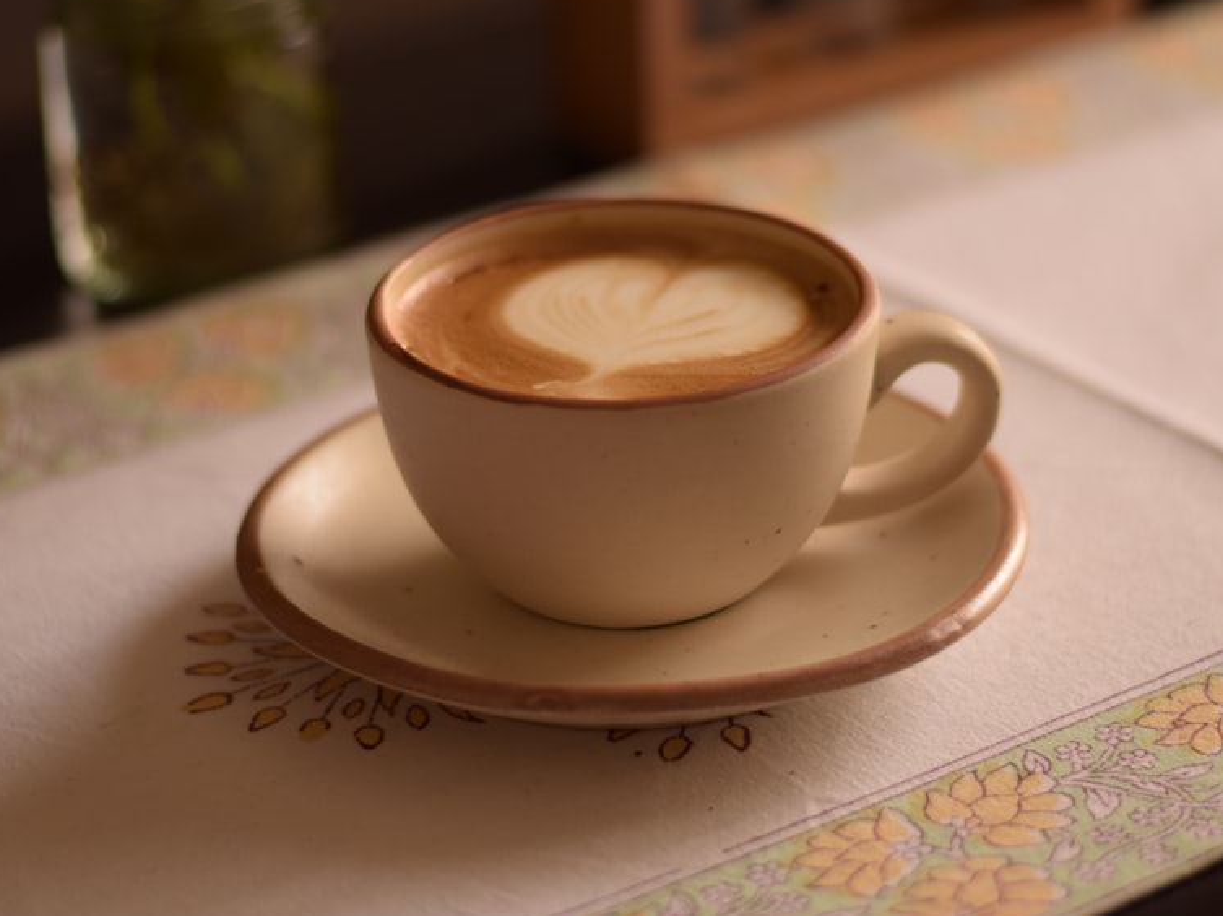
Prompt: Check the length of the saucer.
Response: The span of the saucer along its longest direction is 14.2cm.

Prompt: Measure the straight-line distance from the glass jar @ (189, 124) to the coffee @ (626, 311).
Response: As the crow flies, the glass jar @ (189, 124) to the coffee @ (626, 311) is 22.4cm.

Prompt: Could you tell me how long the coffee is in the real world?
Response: The real-world length of the coffee comes to approximately 9.1cm.

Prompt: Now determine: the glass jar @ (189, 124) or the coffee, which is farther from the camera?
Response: In this photo, of the glass jar @ (189, 124) and the coffee, the more distant one is the glass jar.

